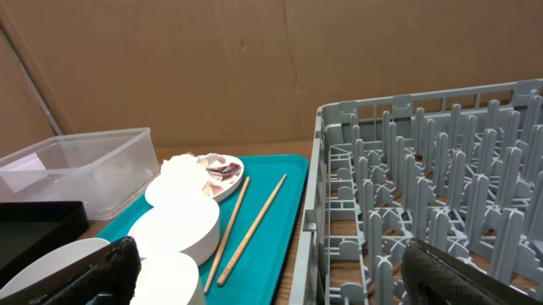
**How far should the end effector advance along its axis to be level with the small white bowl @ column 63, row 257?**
18.9 centimeters

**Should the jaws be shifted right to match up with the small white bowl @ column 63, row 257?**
no

